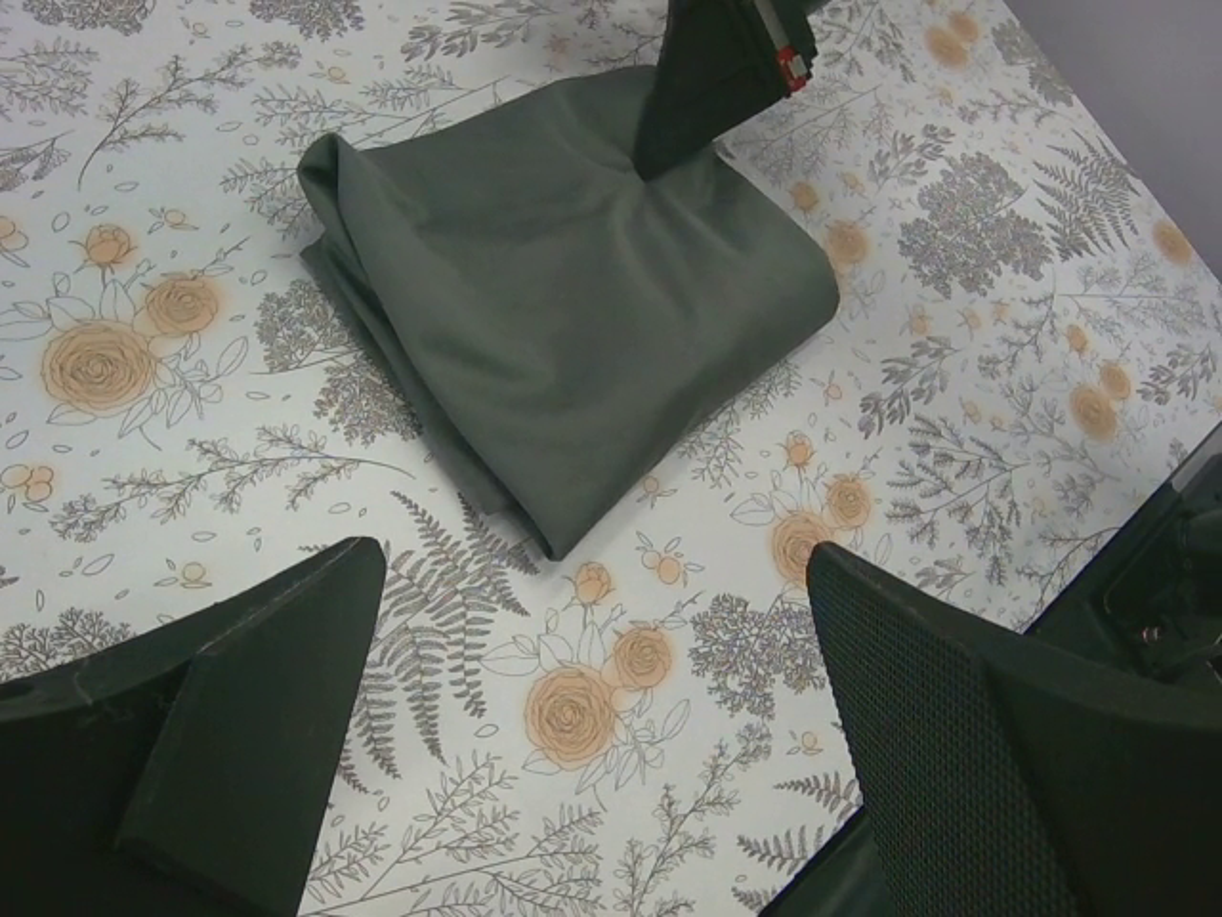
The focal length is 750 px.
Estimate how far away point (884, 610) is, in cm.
10.8
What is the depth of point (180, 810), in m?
0.079
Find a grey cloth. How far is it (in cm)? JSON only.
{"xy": [562, 310], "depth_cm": 33.9}
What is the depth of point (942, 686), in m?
0.090
